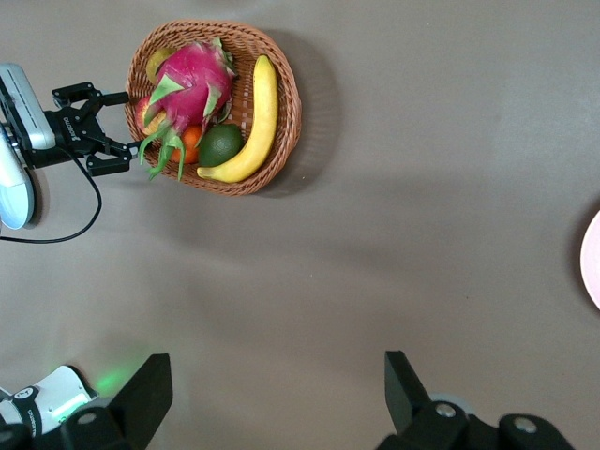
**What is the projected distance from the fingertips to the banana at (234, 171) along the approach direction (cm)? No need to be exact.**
38

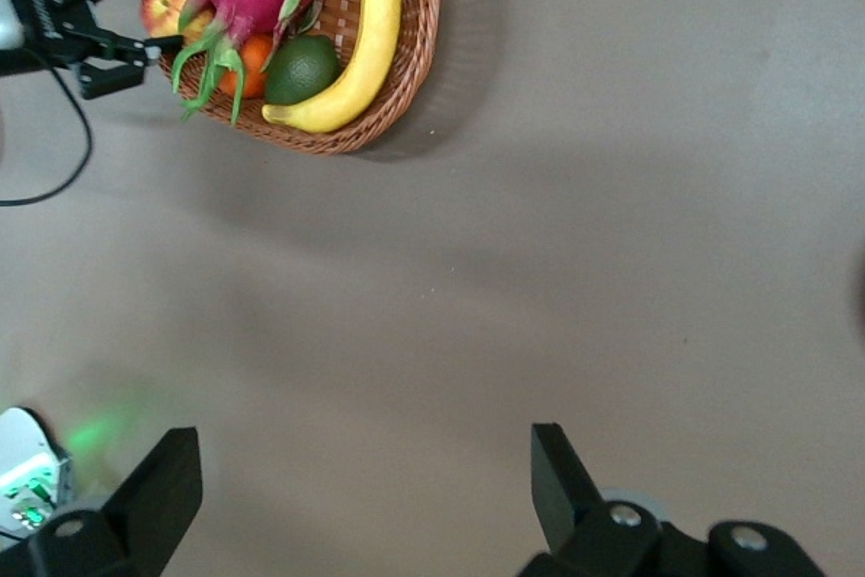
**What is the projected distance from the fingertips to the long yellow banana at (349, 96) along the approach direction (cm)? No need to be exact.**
36

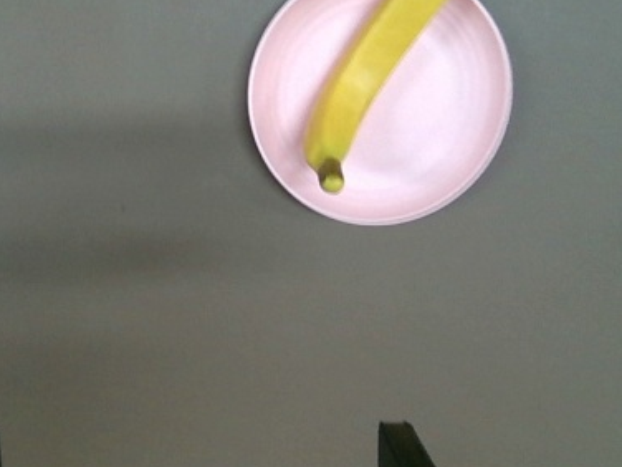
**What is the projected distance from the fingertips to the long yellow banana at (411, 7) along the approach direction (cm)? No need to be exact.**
28

